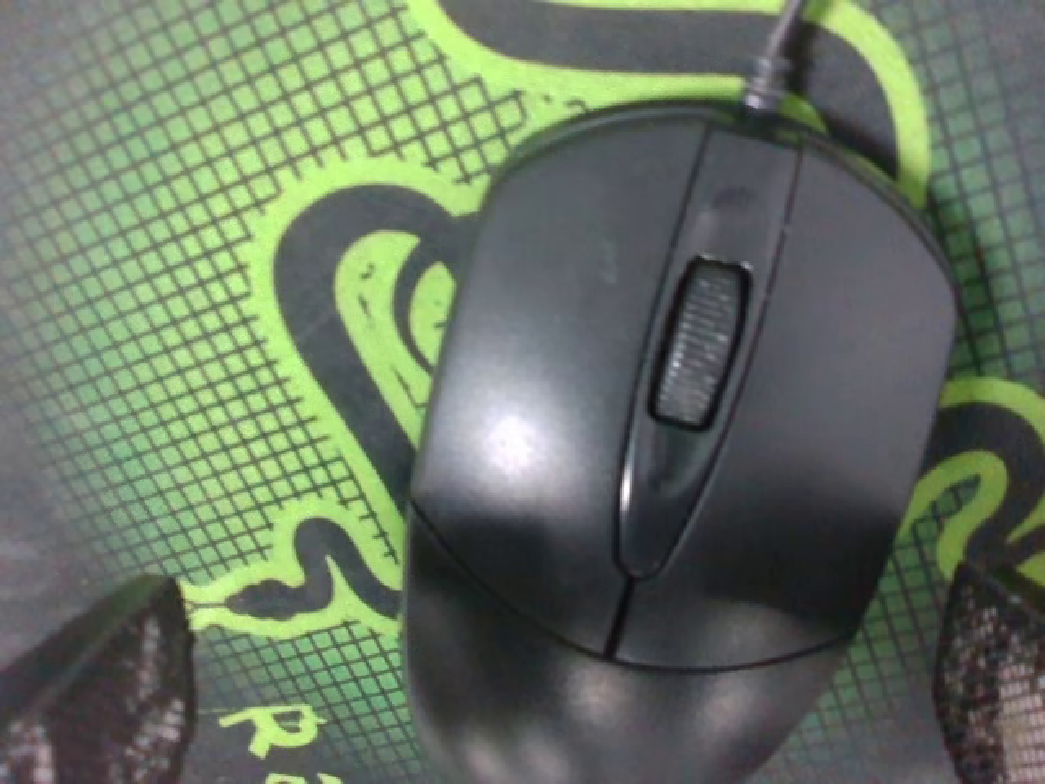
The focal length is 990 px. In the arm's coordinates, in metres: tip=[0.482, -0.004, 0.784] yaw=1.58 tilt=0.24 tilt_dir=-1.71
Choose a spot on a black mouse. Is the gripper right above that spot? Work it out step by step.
Black mouse: pixel (539, 409)
Spot straight below the gripper: (546, 641)
Error right in the picture: about -0.003 m
Error up in the picture: about 0.028 m
Picture right, in the arm's axes = (cos(yaw), sin(yaw)) = (cos(1.58), sin(1.58)) = (-0.009, 1.000)
Picture up, in the arm's axes = (-sin(yaw), cos(yaw)) = (-1.000, -0.009)
Move = error right * picture right + error up * picture up = -0.003 * (-0.009, 1.000) + 0.028 * (-1.000, -0.009) = (-0.028, -0.003) m
New position = tip + move = (0.482, -0.004) + (-0.028, -0.003) = (0.454, -0.007) m
Length of the move = sqrt((-0.028)^2 + (-0.003)^2) = 0.028 m
Lined up (within 0.02 m)? 0.028 >= 0.02, so no
